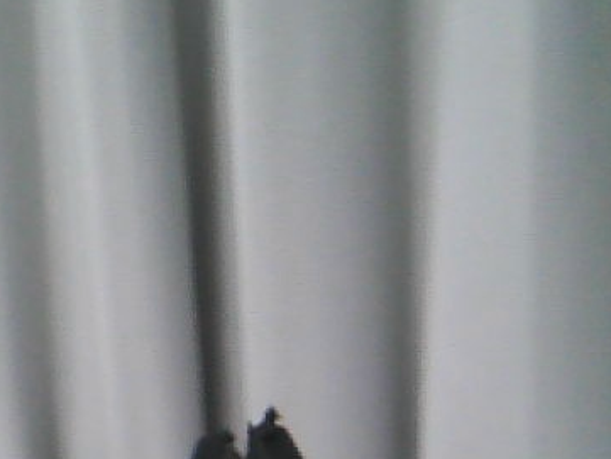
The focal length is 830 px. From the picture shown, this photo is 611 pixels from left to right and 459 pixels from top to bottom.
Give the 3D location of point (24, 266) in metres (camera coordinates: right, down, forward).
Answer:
(-0.217, 0.029, 0.627)

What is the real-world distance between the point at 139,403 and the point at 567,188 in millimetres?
319

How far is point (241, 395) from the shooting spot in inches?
22.28

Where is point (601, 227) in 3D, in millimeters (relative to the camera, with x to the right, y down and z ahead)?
(145, 0, 423)

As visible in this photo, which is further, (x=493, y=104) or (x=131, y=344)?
(x=131, y=344)

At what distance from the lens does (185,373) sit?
0.560 metres

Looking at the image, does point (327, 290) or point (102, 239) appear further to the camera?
point (102, 239)

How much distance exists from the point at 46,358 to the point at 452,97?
0.391 metres

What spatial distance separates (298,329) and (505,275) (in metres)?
0.134

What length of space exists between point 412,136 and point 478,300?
10.2cm

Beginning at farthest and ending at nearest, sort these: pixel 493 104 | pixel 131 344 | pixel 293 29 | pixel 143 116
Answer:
pixel 131 344
pixel 143 116
pixel 293 29
pixel 493 104

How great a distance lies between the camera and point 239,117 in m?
0.485

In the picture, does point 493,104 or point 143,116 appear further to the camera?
point 143,116

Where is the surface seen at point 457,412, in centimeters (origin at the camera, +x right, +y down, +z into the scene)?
(8.6, 10.3, 47.2)

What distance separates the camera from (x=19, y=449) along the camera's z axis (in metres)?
0.642

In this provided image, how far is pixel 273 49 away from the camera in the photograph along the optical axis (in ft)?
1.554

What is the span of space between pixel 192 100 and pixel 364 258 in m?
0.156

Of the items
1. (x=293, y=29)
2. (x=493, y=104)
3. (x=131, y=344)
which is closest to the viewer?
(x=493, y=104)

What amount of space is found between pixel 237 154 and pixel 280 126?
31 mm

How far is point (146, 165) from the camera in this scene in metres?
0.526

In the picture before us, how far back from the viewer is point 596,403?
0.439m

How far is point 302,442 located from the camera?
0.525 metres

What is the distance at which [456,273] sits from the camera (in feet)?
1.490
